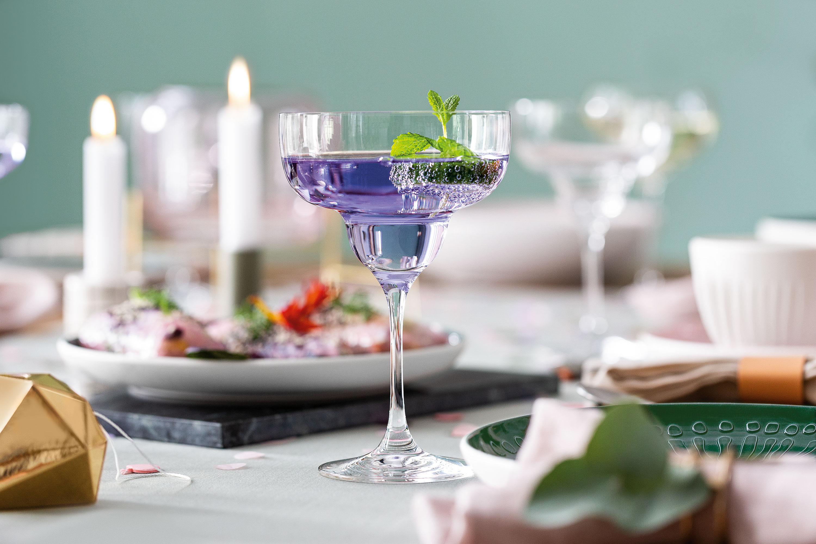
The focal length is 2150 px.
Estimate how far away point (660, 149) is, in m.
2.477
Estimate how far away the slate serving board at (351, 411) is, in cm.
115.3
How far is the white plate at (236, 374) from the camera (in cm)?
116.3
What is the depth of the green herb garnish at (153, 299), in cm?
123.0
